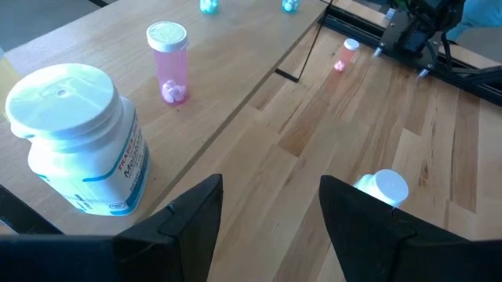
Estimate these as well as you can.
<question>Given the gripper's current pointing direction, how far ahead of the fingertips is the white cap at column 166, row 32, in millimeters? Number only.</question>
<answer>91</answer>
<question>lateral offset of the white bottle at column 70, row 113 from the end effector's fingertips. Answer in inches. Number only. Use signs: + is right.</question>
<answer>-3.2</answer>
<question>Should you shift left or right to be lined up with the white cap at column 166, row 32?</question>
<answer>left</answer>
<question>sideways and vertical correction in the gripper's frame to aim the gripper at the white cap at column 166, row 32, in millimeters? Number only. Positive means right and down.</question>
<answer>-69, -68</answer>
